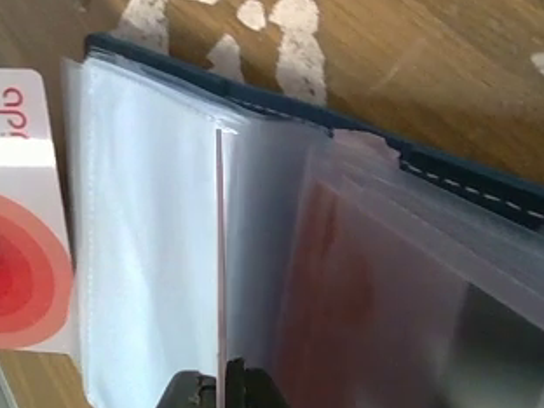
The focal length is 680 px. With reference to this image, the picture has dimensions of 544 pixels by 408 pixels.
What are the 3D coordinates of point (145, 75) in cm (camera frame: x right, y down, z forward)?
(-2.6, -2.6, 13.8)

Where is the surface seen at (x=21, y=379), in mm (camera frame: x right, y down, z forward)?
(-102, 71, 274)

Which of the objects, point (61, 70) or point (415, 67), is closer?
point (415, 67)

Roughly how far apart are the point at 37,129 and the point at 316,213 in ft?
0.281

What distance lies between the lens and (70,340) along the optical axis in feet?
0.630

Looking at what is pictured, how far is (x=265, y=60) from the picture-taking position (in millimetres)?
125

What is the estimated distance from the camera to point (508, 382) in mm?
80

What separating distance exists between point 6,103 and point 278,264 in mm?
84

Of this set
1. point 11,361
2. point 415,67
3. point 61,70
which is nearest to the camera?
point 415,67

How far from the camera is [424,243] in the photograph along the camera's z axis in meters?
0.090

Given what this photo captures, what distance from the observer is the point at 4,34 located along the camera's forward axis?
0.735 ft

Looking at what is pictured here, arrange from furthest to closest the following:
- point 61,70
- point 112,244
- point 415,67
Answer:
point 61,70 → point 112,244 → point 415,67

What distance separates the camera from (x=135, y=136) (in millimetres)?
142

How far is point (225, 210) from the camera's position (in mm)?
118

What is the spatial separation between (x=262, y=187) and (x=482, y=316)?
0.144 ft

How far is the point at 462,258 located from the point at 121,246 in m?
0.091

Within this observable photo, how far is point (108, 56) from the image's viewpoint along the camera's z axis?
0.148 m

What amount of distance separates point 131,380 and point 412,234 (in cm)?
9.8

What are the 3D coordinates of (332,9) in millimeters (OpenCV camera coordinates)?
(10, -32, 111)

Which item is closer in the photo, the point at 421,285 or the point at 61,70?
the point at 421,285

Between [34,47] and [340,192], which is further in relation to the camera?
[34,47]

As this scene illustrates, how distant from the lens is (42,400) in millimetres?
259
